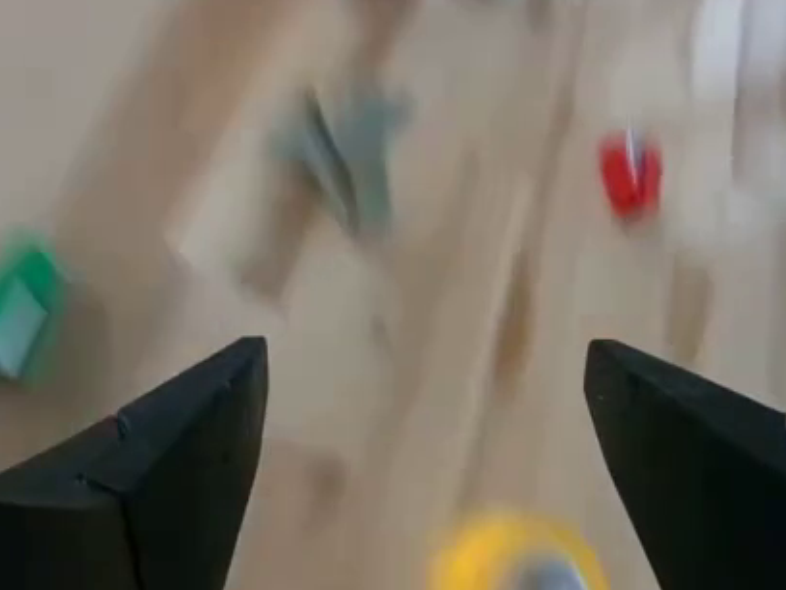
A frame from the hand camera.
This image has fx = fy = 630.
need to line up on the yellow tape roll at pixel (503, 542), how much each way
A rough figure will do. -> Right 42 mm, then down 126 mm.
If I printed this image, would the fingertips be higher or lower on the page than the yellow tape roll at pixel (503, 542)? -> Higher.
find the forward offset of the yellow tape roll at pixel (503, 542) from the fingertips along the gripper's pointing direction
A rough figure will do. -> 93 mm.
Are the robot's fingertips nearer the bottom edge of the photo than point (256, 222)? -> Yes.
